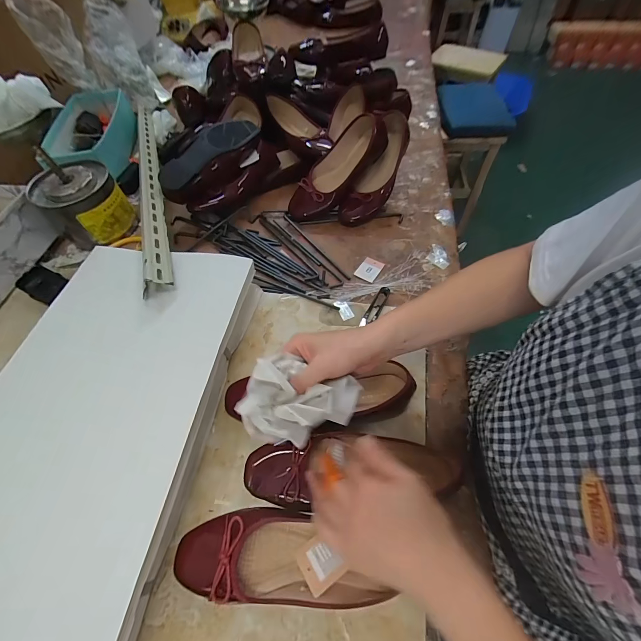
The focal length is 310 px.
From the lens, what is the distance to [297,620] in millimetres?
320

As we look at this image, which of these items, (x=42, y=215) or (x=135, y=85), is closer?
(x=42, y=215)

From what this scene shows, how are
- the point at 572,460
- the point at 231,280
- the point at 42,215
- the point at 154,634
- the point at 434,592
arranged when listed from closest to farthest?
the point at 572,460 → the point at 434,592 → the point at 154,634 → the point at 231,280 → the point at 42,215

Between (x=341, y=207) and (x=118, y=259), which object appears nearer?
(x=118, y=259)

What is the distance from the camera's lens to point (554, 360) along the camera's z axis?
23.9 cm

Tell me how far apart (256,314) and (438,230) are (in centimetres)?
39.9

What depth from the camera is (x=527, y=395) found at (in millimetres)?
260

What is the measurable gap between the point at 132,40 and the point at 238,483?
1.06 meters

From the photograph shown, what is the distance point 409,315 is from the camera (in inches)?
13.32

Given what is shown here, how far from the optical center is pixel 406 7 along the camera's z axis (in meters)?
1.06

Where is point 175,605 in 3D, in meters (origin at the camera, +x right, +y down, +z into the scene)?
(-0.152, 0.299, 0.330)

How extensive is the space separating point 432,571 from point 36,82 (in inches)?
28.87

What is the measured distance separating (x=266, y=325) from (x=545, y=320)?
0.37 m

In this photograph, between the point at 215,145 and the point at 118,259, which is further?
the point at 215,145

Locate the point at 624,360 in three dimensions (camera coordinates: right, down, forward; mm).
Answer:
(189, 24, 191)

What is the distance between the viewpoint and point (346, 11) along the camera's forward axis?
104.1 cm

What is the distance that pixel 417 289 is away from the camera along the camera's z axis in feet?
1.74

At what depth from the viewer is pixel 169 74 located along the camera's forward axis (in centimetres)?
96.6

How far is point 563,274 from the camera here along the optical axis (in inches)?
10.99

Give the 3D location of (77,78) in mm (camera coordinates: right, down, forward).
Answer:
(-558, -557, 725)

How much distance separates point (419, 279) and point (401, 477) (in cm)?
36.0

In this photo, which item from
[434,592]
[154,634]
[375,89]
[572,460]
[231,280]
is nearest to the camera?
[572,460]

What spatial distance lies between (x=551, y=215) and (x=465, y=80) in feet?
2.62
